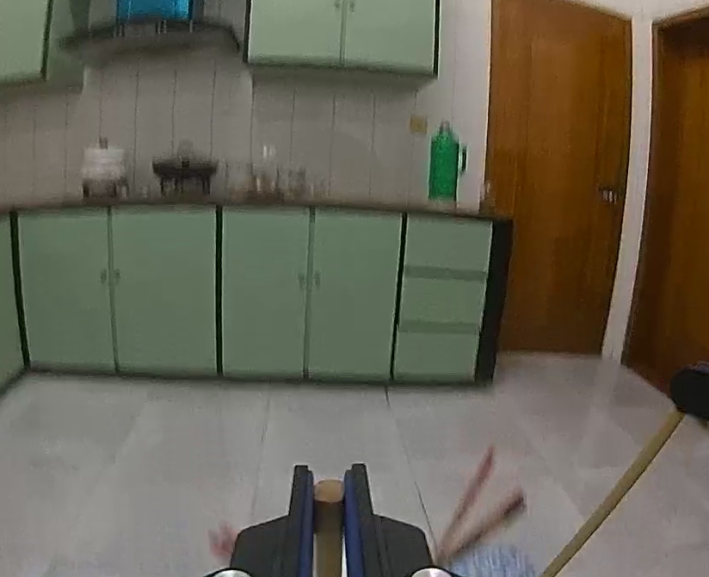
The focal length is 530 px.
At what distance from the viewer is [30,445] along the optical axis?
1.54 metres

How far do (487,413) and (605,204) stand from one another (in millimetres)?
1505

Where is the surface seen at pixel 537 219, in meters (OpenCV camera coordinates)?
(0.997, -0.391, 2.756)

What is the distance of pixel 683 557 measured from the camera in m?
1.18

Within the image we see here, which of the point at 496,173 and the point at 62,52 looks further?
the point at 496,173

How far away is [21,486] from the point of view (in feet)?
4.32

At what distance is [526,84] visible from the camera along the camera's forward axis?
2.58 m

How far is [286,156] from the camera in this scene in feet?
8.40

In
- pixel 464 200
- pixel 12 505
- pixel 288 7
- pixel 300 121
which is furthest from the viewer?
pixel 300 121

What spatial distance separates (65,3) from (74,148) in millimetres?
788

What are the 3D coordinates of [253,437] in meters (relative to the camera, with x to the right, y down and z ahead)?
(-0.356, 0.524, 1.788)

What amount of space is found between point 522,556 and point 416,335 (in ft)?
5.60

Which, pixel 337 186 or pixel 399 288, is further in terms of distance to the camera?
pixel 337 186

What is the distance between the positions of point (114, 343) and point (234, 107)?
1.27m

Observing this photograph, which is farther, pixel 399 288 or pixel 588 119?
pixel 588 119

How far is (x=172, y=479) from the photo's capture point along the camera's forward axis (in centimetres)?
148.3

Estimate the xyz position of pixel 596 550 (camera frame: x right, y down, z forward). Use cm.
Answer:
(70.3, 72.1, 125.2)

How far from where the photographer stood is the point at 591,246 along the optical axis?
9.264ft

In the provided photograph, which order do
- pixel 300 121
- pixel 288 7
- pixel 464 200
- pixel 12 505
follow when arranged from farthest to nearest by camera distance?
1. pixel 300 121
2. pixel 464 200
3. pixel 288 7
4. pixel 12 505

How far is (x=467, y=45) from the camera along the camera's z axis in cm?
250.8

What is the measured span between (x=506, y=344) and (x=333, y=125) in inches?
59.63

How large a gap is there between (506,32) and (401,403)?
1.98m

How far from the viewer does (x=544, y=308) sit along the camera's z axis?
9.432 feet
